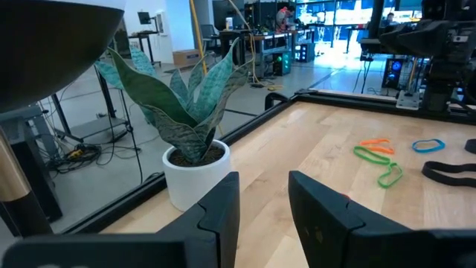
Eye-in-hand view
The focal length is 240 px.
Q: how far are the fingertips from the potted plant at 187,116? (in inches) ~7.8 inches
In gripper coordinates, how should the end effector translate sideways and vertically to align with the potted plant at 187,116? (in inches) left by 2.9 inches / down by 0.8 inches
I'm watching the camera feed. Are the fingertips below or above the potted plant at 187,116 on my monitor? below
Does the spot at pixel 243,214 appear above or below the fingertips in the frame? below
